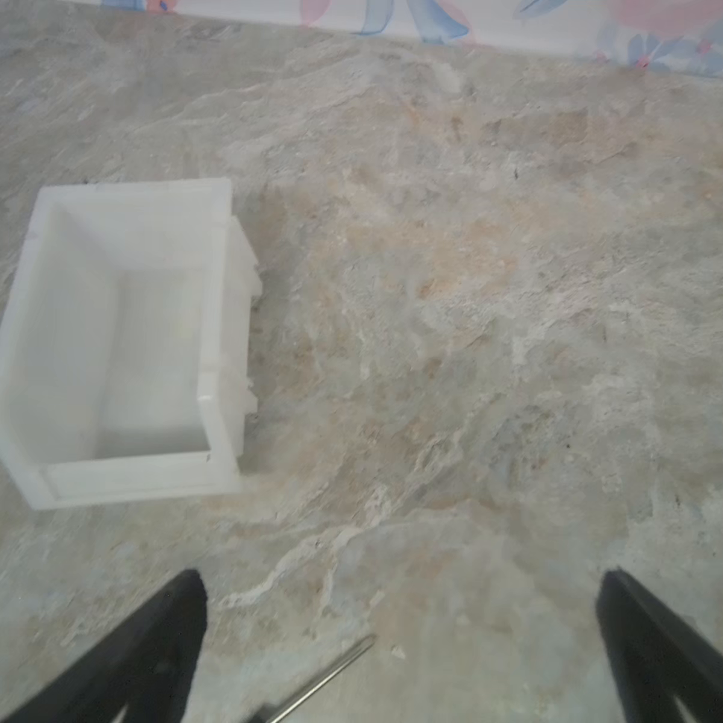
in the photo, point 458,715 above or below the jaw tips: below
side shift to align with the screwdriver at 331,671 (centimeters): 5 to the left
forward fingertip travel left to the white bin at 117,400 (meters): 0.18
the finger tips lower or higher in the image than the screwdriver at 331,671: higher
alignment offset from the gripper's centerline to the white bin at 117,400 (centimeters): 21 to the left, 6 down
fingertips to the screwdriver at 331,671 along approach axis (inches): 3
